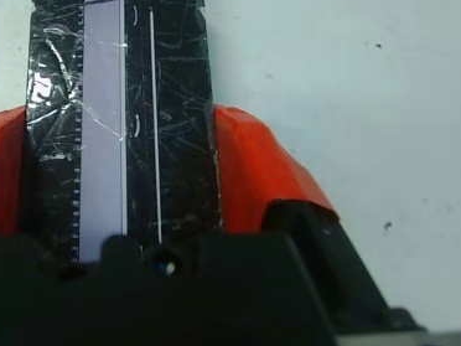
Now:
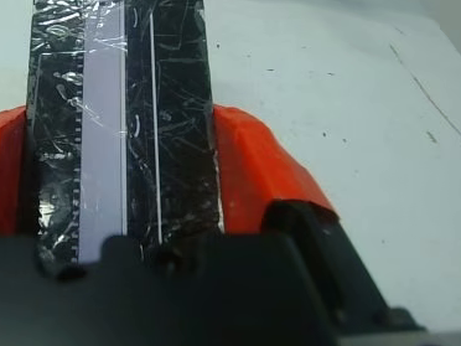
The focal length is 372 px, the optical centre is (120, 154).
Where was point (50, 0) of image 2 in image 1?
moved
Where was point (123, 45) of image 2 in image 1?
moved
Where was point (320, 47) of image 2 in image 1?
out of view
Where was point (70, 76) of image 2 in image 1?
moved
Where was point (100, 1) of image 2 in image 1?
moved
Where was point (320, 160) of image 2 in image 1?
out of view
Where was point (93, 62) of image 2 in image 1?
moved
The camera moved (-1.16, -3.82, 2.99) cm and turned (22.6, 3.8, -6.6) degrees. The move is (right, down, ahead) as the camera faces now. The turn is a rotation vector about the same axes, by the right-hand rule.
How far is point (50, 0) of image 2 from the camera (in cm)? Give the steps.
Match in image 1: it moved, so can't triangulate
Depth ≈ 13.0 cm
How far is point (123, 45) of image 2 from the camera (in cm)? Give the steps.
Match in image 1: it moved, so can't triangulate
Depth ≈ 12.3 cm
